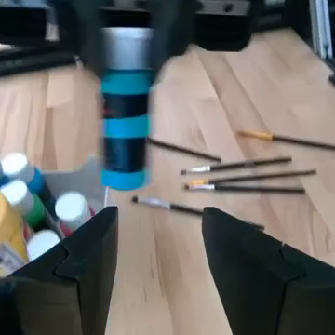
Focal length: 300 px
Input: what's the forward distance to the teal bottle at (125, 131) from the fingertips along the gripper's axis
(in meters) Round it. Answer in JSON.
Output: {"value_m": 0.08}
Input: Check the wrist cam and decide if the hand goes up or down to aim at the teal bottle at (125, 131). Answer in JSON.
Output: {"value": "up"}
